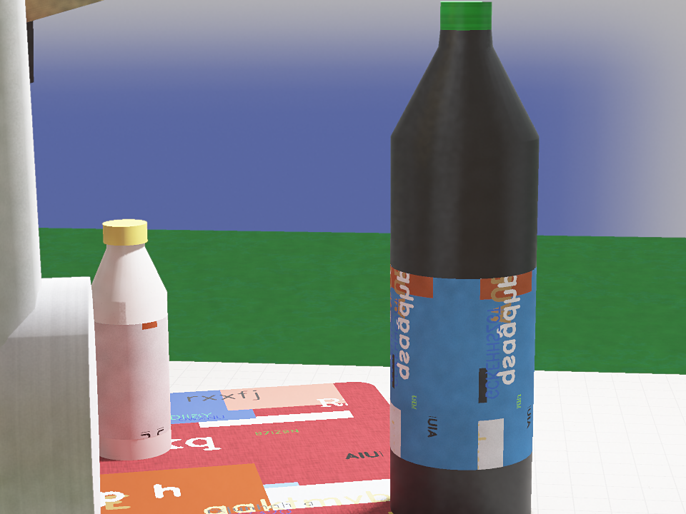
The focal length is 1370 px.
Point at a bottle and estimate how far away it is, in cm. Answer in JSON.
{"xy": [131, 347], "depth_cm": 93.2}
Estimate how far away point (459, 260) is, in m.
0.784
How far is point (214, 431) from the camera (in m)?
1.008
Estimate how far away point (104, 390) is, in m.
0.941
